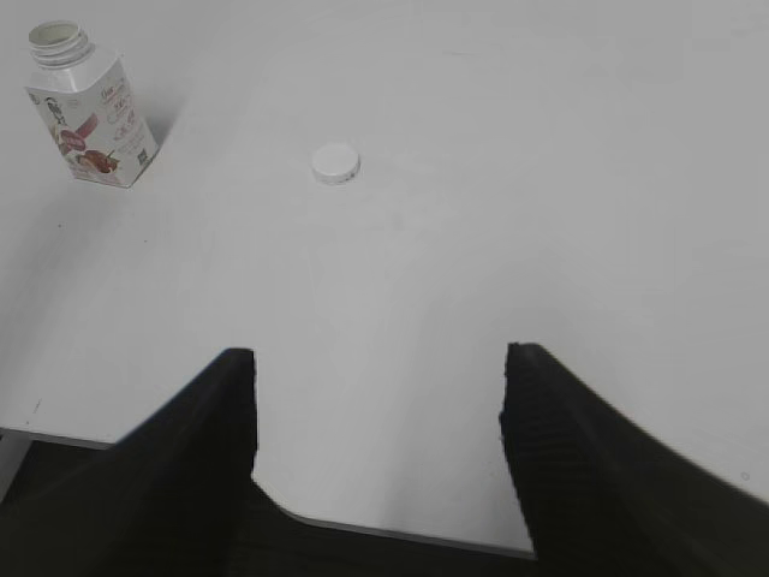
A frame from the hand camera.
Q: Give the end-effector-frame move to the bottle, all three parts. (Unit: centimeters) Answer in JSON. Positive means right and up and forward.
A: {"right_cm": -20.3, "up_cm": 1.4, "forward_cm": 33.2}
